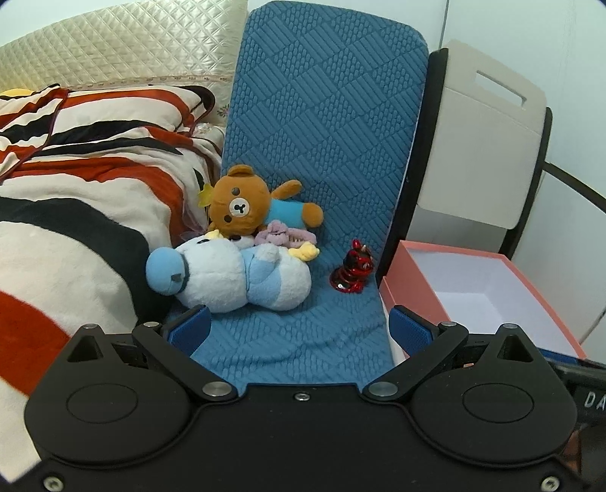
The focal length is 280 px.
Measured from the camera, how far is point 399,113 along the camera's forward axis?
0.458 meters

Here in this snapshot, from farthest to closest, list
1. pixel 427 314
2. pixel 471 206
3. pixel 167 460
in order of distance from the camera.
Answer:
pixel 471 206 > pixel 427 314 > pixel 167 460

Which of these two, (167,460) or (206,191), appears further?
(206,191)

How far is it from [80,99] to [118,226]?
0.718 metres

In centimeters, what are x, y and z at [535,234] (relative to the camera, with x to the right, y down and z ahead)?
(57.8, -1.0, 52.1)

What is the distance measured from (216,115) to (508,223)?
1011 mm

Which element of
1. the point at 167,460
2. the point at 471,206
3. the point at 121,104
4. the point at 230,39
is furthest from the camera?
the point at 230,39

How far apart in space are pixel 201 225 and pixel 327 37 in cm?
46.4

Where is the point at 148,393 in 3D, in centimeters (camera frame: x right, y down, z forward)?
(-3.6, 3.7, 5.2)

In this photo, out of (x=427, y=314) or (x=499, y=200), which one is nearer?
(x=427, y=314)

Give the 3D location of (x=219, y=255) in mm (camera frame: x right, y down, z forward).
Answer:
(-122, 25, 407)

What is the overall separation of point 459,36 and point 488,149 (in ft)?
2.866

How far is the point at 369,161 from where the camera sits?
20.17 inches

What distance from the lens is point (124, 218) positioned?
14.98 inches

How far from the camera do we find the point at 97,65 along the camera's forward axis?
2.404 feet

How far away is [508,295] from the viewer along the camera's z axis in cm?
48.3

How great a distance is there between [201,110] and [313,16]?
25.51 inches

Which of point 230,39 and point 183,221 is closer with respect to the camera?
point 183,221

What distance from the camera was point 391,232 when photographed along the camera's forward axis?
55.0 cm

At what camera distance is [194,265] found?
38.5cm

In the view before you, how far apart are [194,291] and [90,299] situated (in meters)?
0.157

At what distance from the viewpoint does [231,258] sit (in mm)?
414

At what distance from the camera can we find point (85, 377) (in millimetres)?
51
